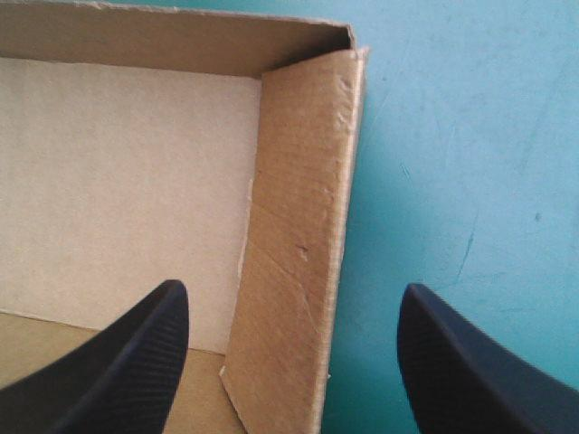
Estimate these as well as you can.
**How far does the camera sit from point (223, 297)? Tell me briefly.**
Seen from the camera, point (223, 297) lies at a depth of 283 mm.

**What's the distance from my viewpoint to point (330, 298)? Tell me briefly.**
Relative to the camera, point (330, 298) sits at a depth of 163 mm.

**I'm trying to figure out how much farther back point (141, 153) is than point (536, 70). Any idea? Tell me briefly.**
Along the optical axis, point (141, 153) is offset behind point (536, 70) by 44 mm.

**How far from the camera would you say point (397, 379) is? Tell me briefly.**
In camera coordinates, point (397, 379) has a depth of 267 mm.

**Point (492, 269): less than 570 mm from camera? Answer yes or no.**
yes

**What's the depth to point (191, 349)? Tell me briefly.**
The distance between the lens and point (191, 349) is 288 mm.

